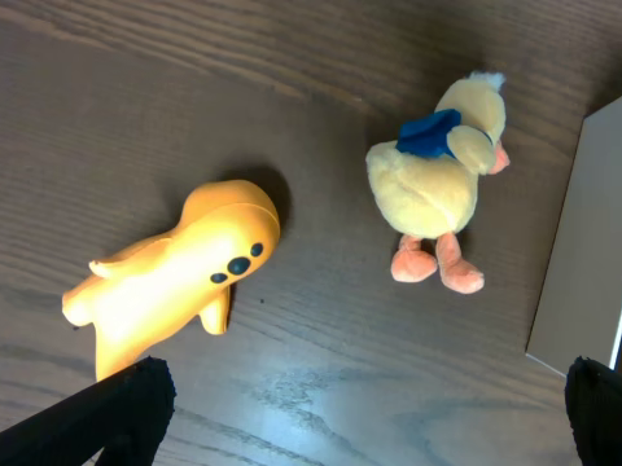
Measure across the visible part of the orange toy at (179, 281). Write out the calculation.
Actual size: about 13.0 cm
Edges: (96, 340), (277, 213)
Apparent size = sqrt((277 - 96)^2 + (340 - 213)^2) = 221 px
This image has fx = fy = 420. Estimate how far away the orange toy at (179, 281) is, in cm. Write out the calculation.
Distance from the camera = focal length * actual size / apparent size = 420 * 13.0 / 221 = 24.7 cm
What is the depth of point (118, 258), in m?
0.23
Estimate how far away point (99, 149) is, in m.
0.31
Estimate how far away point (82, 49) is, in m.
0.32
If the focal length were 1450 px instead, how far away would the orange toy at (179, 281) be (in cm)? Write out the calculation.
Distance from the camera = focal length * actual size / apparent size = 1450 * 13.0 / 221 = 85.3 cm
